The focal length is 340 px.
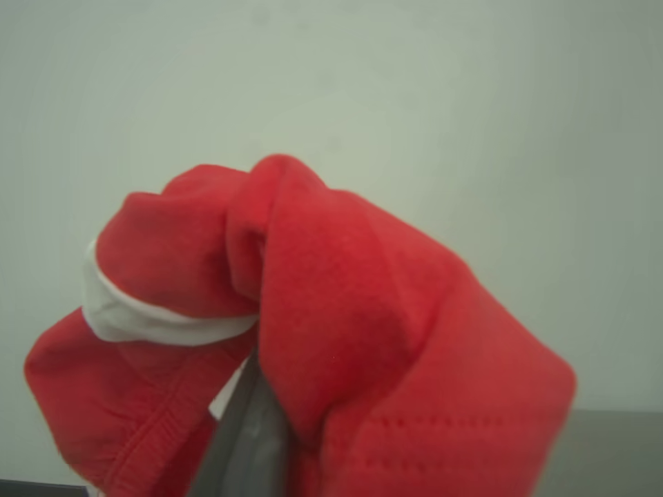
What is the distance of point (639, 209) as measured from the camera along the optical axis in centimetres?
65.8

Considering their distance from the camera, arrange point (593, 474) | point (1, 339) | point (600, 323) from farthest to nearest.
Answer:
point (600, 323) > point (1, 339) > point (593, 474)

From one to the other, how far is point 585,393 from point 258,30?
968 millimetres

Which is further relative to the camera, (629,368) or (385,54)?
(629,368)

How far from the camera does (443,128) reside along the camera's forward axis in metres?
0.597

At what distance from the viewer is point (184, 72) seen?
21.58 inches

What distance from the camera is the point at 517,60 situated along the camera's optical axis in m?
0.585

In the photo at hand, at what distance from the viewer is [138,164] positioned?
56.6cm

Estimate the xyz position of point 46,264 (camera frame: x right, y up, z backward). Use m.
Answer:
(-0.501, -0.026, -0.575)

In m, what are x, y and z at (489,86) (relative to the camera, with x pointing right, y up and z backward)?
(0.265, 0.272, -0.589)

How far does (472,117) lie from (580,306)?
0.446 metres

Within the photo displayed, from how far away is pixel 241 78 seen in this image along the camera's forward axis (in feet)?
1.832

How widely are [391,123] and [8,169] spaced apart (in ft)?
2.110

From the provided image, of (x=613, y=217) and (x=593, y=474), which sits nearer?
(x=593, y=474)

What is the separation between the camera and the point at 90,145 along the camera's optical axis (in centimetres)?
55.2

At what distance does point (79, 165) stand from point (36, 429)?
0.531m

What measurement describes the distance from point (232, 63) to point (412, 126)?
30.9 centimetres

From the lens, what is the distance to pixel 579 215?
648 mm

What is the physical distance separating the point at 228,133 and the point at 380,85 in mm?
263

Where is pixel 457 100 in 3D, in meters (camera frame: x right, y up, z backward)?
(0.212, 0.249, -0.590)

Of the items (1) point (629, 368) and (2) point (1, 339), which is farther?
(1) point (629, 368)

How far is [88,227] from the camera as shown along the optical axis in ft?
1.883

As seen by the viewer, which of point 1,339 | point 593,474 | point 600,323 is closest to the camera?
point 593,474
